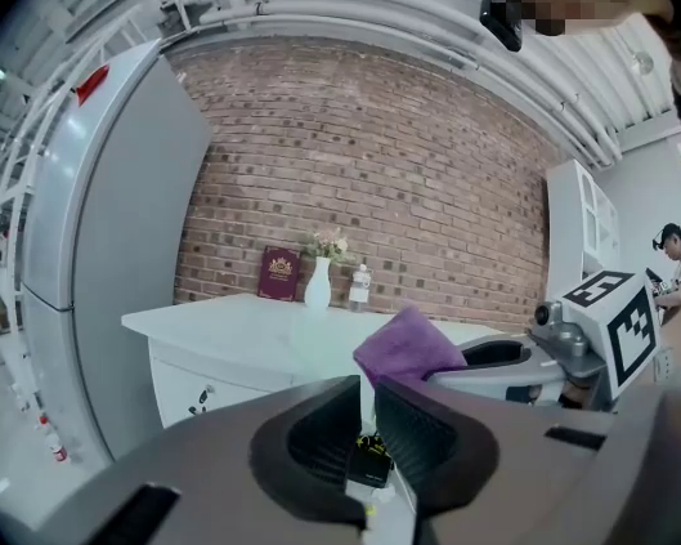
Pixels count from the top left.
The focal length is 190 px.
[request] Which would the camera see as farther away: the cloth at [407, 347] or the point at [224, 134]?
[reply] the point at [224, 134]
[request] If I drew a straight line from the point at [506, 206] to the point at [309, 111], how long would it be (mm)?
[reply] 1276 millimetres
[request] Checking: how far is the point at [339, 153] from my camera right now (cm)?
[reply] 88.3 centimetres
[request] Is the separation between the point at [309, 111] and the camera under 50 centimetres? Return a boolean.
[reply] false
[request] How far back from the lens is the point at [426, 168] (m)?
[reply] 0.902 metres
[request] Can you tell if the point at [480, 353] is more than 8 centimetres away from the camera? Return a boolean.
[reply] true
